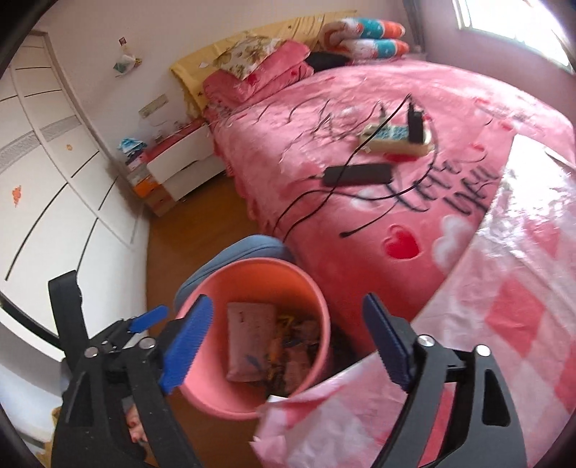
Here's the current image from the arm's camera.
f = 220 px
Question: Who's farther from the camera here, the bin near [317, 298] or the packet near [248, 341]?
Answer: The packet

Question: the camera and the spot at pixel [228, 221] less than 81 cm apart? Answer yes or no.
Answer: No

Question: What distance separates the packet near [248, 341] from the bin near [317, 298]? Answer in cm. No need to be exact.
Answer: 17 cm

Question: Quick one: depth of the spot at pixel [125, 248]? Answer in cm. No need to be exact.
Answer: 113 cm

